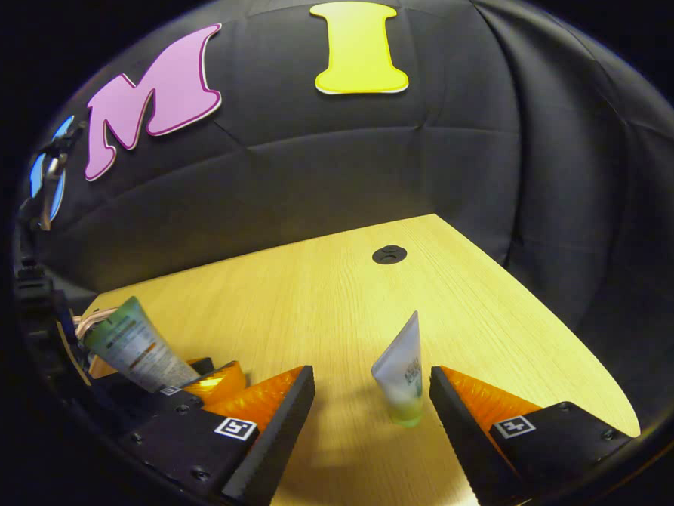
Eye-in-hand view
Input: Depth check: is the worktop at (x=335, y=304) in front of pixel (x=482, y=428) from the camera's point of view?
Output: No
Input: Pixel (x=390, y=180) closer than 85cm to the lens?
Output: Yes
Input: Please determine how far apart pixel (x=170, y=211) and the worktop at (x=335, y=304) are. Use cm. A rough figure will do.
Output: 39cm
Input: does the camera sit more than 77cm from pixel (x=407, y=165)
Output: No
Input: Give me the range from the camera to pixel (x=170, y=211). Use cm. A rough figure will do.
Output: 40cm
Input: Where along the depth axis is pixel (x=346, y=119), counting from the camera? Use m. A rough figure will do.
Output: 0.36m
